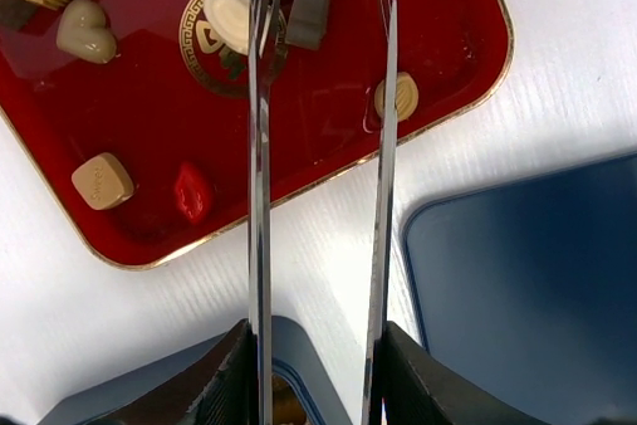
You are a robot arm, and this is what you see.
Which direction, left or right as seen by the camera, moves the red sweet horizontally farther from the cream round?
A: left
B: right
A

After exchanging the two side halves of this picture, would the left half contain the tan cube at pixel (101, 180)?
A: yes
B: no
B

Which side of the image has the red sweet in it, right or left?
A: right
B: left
B

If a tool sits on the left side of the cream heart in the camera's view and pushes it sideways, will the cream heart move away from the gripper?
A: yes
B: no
B

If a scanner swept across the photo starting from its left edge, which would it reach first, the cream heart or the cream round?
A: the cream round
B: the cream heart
B

